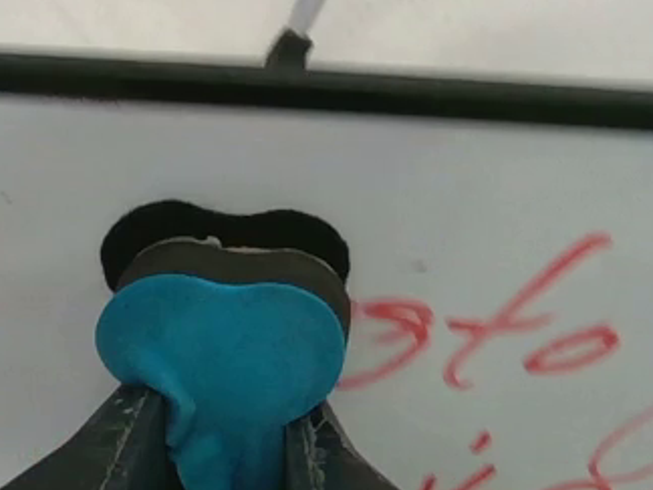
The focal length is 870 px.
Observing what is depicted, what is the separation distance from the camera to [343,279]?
137 millimetres

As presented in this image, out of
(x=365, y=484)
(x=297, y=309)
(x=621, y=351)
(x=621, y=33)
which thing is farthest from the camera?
(x=621, y=33)

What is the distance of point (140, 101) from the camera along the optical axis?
122mm

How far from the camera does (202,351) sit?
4.78 inches

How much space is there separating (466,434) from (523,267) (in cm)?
3.8

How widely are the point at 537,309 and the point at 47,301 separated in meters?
0.08

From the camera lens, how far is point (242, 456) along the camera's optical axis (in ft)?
0.41

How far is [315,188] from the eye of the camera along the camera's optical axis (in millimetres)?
130

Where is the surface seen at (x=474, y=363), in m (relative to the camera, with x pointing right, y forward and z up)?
(0.025, 0.150, -0.020)

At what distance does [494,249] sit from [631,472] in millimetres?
62

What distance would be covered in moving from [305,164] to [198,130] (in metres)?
0.02

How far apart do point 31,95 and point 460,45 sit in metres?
0.36

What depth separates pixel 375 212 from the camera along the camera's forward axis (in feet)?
0.43

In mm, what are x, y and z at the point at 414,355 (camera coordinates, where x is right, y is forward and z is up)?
(14, 147, -19)

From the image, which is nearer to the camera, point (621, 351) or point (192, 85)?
point (192, 85)

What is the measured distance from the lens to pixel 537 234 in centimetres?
13.4

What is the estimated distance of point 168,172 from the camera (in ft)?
0.42

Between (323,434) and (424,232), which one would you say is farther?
(424,232)

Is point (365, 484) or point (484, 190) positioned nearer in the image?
point (365, 484)

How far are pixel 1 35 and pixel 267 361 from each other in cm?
28.5

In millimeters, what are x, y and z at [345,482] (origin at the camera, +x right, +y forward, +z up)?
(2, 96, -27)

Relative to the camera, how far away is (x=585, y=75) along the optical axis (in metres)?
0.48

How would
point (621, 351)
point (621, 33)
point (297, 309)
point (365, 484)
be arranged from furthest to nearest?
point (621, 33)
point (621, 351)
point (297, 309)
point (365, 484)
